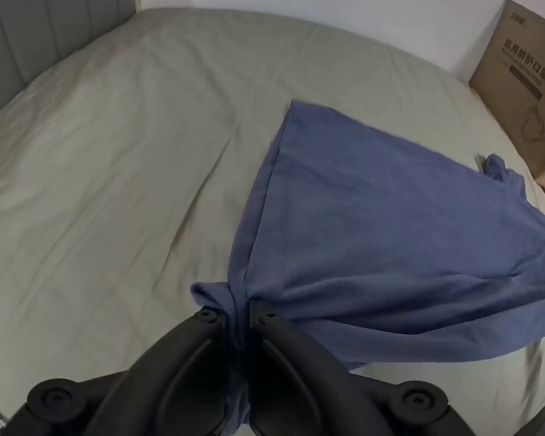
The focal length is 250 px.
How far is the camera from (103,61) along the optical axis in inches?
15.48

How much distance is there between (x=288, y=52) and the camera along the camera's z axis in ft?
1.654

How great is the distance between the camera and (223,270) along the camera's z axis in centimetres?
22.3

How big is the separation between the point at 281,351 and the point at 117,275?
0.193 meters

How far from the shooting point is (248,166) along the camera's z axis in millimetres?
293

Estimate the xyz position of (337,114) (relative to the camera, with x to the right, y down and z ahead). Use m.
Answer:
(0.109, -0.163, 0.371)

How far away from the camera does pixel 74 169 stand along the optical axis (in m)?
0.244

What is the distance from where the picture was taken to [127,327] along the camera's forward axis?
0.177 metres

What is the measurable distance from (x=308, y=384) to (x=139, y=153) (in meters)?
0.306

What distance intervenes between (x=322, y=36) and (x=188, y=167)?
2.230 feet

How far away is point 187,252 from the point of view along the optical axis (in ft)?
0.737

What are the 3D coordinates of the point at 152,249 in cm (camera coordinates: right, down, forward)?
(-11.4, 3.2, 21.9)

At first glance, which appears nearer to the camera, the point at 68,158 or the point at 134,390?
the point at 134,390

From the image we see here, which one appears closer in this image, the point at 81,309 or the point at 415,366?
the point at 81,309

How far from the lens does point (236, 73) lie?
16.13 inches

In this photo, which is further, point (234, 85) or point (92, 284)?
point (234, 85)

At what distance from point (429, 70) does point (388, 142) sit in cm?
68.8

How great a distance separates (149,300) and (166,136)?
21.1 cm

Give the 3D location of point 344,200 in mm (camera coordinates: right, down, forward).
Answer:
(80, -18, 269)

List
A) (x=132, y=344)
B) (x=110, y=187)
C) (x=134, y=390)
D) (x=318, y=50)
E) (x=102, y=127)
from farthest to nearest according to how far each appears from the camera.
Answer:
1. (x=318, y=50)
2. (x=102, y=127)
3. (x=110, y=187)
4. (x=132, y=344)
5. (x=134, y=390)

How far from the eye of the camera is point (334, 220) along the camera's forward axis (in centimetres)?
25.2

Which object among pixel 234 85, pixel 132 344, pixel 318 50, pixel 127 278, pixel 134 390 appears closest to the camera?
pixel 134 390

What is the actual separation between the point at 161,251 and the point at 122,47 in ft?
1.872
